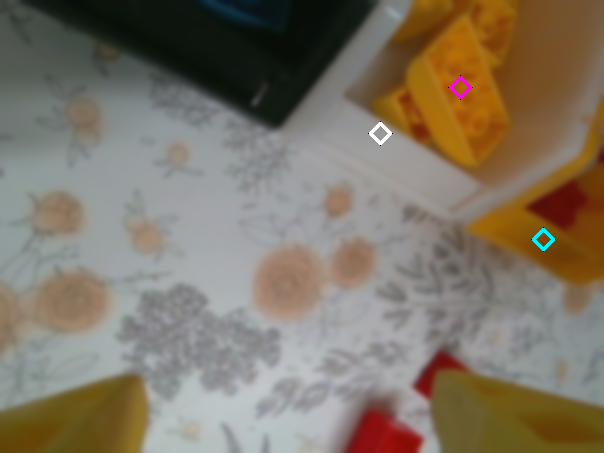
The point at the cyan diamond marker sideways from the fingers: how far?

Right by 155 mm

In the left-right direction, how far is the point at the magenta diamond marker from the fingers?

Right by 82 mm

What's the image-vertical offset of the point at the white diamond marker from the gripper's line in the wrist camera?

Up by 39 mm

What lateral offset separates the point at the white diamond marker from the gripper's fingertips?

Right by 42 mm

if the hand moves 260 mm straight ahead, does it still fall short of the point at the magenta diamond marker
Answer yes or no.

No

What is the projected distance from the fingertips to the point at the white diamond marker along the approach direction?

111 mm

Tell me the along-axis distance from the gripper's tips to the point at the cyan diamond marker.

145 mm

